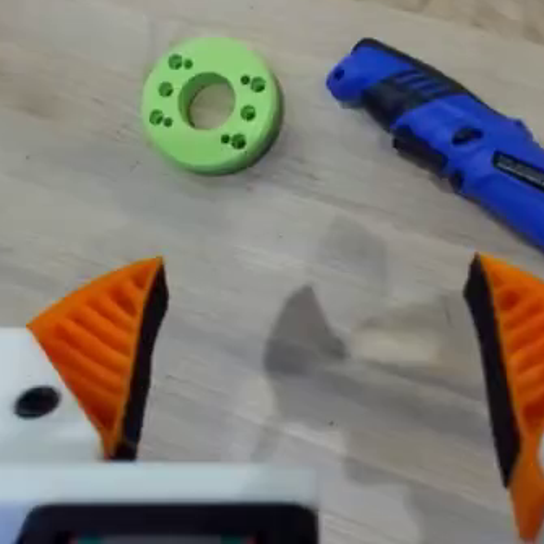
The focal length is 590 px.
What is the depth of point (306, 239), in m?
0.382
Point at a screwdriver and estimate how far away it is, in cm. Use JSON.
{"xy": [489, 155], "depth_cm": 33.1}
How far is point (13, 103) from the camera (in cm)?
42.1
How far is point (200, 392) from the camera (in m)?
0.382
